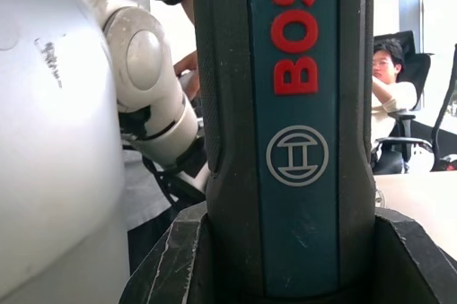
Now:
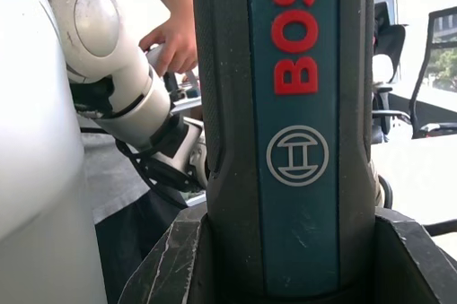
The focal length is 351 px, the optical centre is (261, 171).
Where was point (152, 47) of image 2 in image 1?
[183, 72]
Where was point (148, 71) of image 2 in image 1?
[182, 100]
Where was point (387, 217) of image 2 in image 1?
on the gripper
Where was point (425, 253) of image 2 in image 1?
on the gripper
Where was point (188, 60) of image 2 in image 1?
hidden
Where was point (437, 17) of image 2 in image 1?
out of view
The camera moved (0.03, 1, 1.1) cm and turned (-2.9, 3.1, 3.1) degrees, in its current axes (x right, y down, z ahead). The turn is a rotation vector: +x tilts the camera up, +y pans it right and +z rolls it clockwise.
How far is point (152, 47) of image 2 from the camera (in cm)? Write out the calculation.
In image 1: (183, 72)
Lens distortion: small
Corrected for the turn = (183, 72) rotated by (2.9, -3.1, -3.1) degrees = (155, 56)
Disparity in y = 56 − 47 = 9 px, too small to triangulate
Estimated depth ≈ 48.9 cm
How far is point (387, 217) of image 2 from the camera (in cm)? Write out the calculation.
In image 1: it moves with the camera, so can't triangulate
Estimated depth ≈ 7.7 cm
